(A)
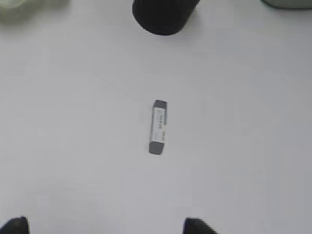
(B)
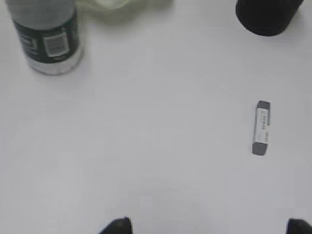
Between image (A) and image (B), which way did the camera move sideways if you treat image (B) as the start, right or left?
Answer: right
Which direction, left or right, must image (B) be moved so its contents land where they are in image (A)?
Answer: left
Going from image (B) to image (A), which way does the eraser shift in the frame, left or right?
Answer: left
